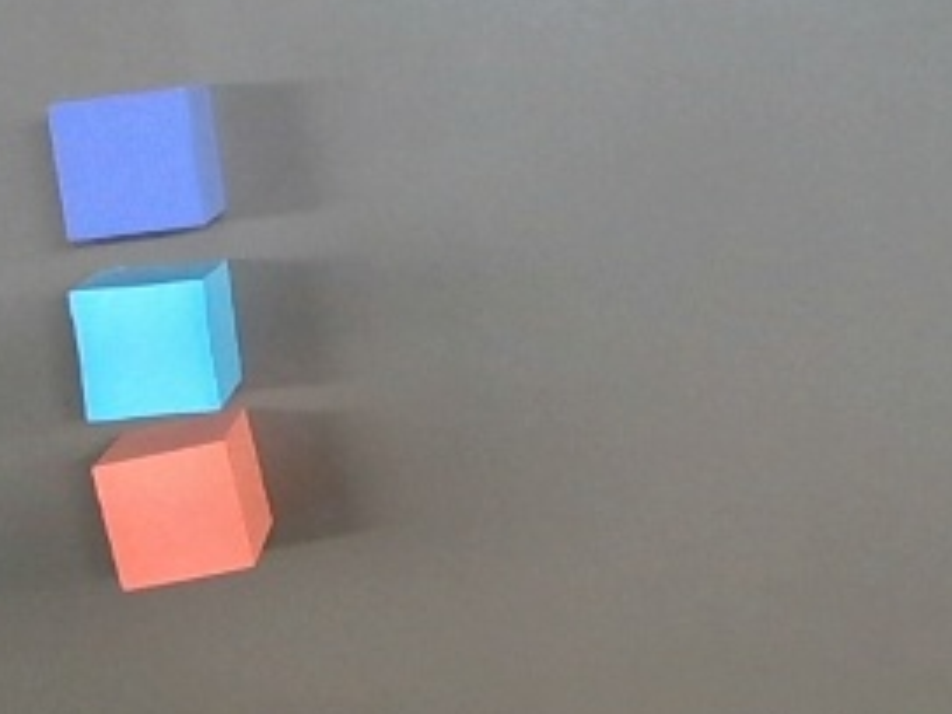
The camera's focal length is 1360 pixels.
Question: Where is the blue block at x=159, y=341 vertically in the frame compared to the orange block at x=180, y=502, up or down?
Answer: up

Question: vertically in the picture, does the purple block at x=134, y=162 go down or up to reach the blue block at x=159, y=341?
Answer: down

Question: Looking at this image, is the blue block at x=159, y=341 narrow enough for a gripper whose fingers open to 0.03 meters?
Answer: no

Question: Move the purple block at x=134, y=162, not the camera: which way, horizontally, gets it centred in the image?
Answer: right

